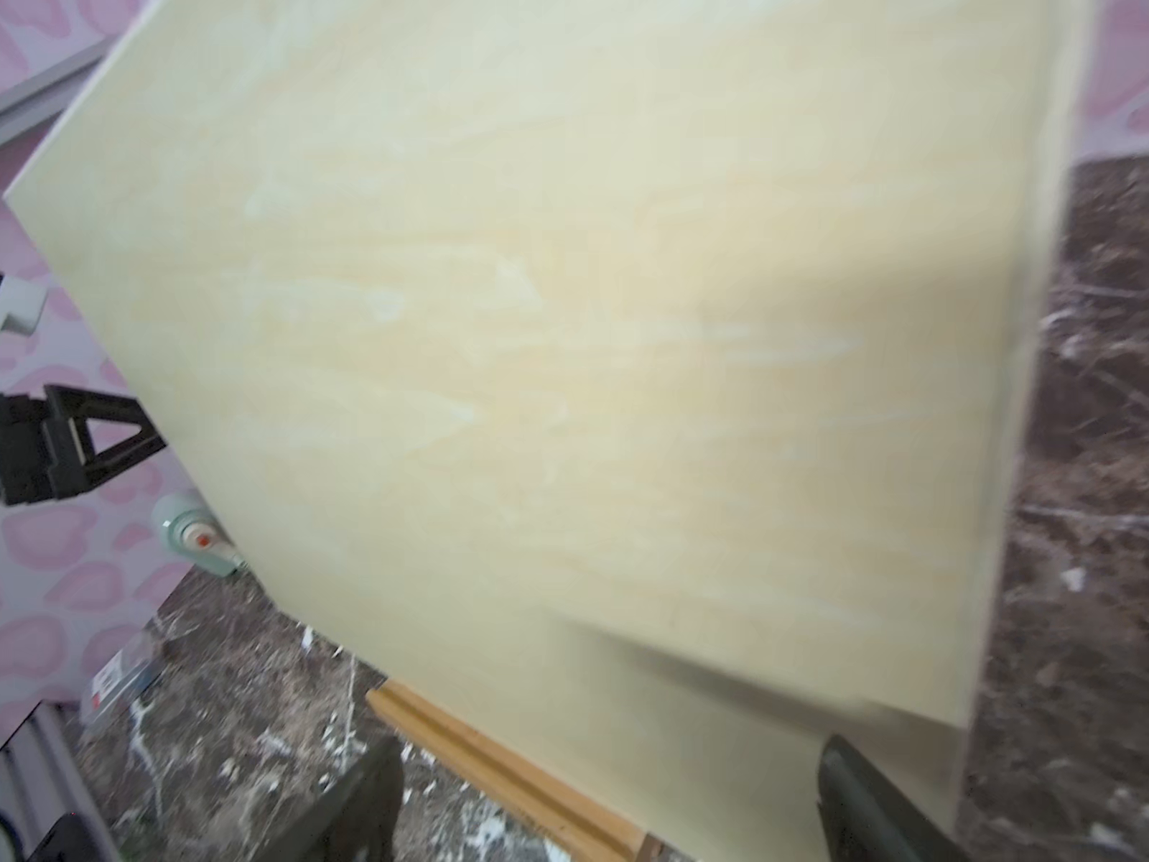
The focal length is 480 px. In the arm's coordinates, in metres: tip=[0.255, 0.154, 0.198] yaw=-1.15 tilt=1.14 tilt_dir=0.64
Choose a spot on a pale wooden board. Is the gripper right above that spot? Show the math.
Pale wooden board: at (556, 300)
Spot straight below the gripper: (700, 742)
Gap right in the picture ≈ 0.008 m (as if seen from straight overhead; perspective puts the point's pixel left of the landing spot)
Gap up in the picture ≈ 0.063 m
Picture right, in the arm's axes = (cos(yaw), sin(yaw)) = (cos(-1.15), sin(-1.15)) = (0.408, -0.913)
Picture up, in the arm's axes = (-sin(yaw), cos(yaw)) = (0.913, 0.408)
Move = gap right × picture right + gap up × picture up = 0.008 × (0.408, -0.913) + 0.063 × (0.913, 0.408) = (0.061, 0.018) m
New position = tip + move = (0.255, 0.154) + (0.061, 0.018) = (0.316, 0.172) m
Length of the move = √(0.061² + 0.018²) = 0.064 m
Lined up (within 0.02 m)? 0.064 ≥ 0.02, so no
